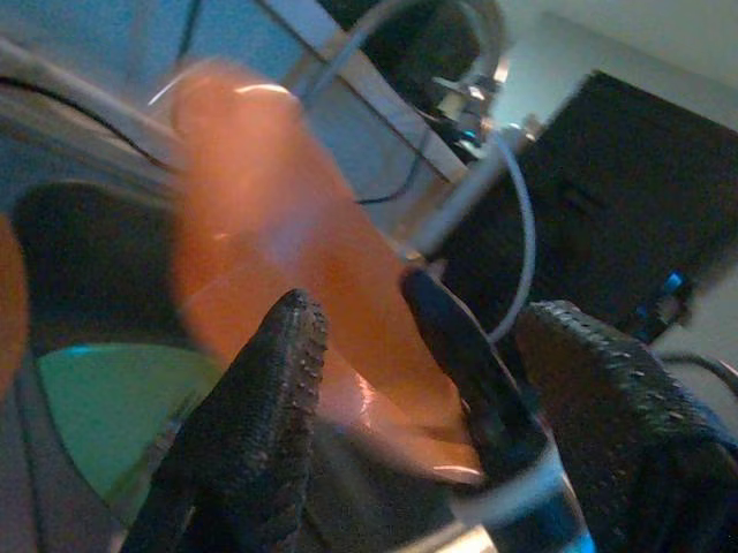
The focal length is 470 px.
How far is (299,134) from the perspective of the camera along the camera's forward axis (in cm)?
25.6

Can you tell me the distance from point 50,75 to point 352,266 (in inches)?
14.35

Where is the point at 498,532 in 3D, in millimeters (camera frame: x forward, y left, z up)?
(223, -61, -121)

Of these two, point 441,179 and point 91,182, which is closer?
point 91,182

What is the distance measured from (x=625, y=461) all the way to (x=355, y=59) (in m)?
0.561

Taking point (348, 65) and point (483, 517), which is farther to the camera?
point (348, 65)

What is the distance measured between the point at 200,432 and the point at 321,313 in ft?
0.117

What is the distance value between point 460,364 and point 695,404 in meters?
0.164

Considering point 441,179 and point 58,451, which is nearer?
point 58,451

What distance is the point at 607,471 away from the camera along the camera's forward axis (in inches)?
2.76

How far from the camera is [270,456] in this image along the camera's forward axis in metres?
0.062

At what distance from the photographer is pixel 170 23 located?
0.435 meters

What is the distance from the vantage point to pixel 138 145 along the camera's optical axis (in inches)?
19.16

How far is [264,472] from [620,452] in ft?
0.164

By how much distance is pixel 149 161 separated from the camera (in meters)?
0.481

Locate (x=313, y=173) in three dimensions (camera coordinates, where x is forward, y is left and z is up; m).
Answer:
(0.260, 0.032, 0.060)

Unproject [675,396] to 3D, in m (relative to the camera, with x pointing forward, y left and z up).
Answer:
(0.066, -0.043, -0.017)

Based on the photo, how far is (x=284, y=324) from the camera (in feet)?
0.273

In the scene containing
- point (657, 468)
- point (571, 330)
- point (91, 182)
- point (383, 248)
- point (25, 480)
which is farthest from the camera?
point (91, 182)

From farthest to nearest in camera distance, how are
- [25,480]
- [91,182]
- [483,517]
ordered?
[91,182]
[483,517]
[25,480]

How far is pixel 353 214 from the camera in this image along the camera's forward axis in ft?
0.879

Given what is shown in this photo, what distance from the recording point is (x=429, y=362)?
23.6 centimetres
